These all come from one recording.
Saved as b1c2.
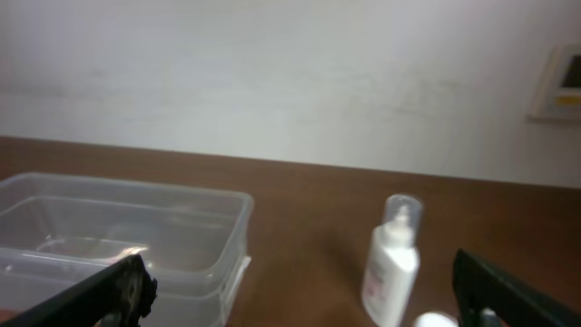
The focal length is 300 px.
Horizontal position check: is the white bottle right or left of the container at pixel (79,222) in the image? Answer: right
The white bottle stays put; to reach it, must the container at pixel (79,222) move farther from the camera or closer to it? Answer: closer
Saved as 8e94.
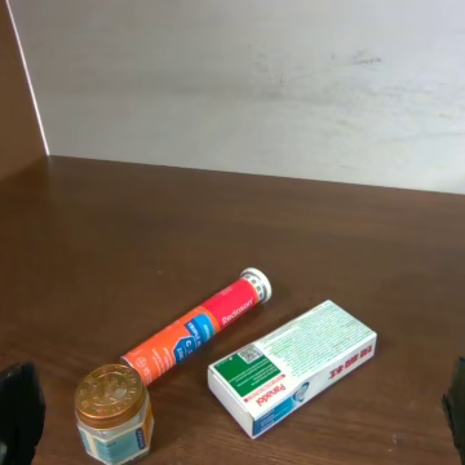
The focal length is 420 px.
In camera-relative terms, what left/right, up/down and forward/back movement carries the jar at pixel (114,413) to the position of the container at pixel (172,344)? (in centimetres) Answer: 1.7 centimetres to the right, 1.7 centimetres up, 8.0 centimetres forward
